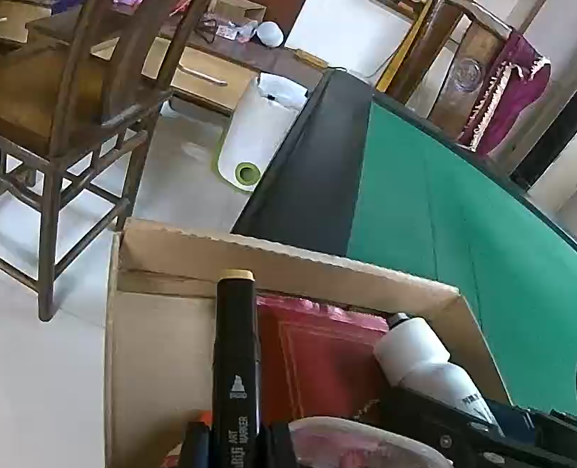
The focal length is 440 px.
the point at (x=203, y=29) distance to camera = 72.7 inches
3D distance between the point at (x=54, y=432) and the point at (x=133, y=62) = 30.3 inches
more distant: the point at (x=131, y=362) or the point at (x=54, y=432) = the point at (x=54, y=432)
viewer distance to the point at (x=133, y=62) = 29.7 inches
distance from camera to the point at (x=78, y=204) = 48.2 inches
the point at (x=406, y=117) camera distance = 24.6 inches
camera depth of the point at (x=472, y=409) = 6.2 inches
